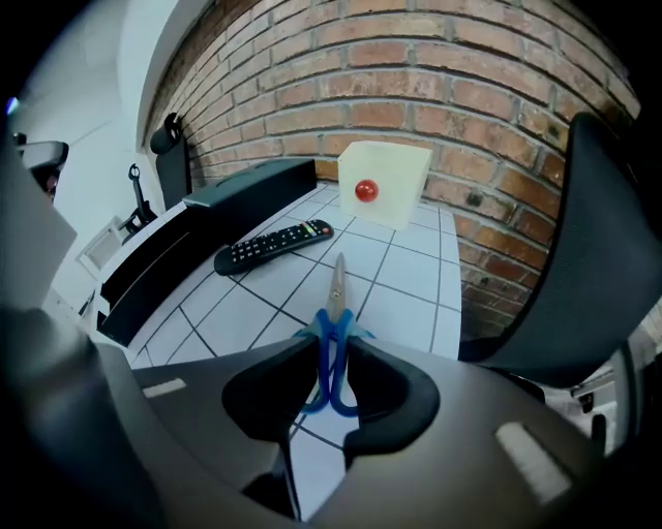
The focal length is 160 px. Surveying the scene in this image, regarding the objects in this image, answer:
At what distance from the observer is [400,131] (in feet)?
0.714

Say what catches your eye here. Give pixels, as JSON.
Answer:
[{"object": "handles", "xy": [333, 336]}]

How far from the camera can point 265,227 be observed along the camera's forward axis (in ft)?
0.783

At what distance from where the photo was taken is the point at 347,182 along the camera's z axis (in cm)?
21.1

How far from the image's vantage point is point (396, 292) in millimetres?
144

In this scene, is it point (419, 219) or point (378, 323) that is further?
point (419, 219)

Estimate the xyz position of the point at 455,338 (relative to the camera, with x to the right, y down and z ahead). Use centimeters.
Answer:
(10.8, 6.8, 10.6)

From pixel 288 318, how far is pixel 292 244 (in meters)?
0.088

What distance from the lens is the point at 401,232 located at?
0.211 meters

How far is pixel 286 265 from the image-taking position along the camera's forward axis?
17.7 centimetres

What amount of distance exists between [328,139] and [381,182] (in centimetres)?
20.9

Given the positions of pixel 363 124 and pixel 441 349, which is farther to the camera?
pixel 363 124

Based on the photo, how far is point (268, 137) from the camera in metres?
0.347

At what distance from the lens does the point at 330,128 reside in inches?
10.65

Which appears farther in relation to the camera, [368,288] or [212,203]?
[212,203]

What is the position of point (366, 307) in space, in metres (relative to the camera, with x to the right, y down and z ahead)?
(0.032, 0.043, 0.136)

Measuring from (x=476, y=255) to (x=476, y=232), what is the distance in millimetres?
60

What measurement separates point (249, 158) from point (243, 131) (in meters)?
0.090
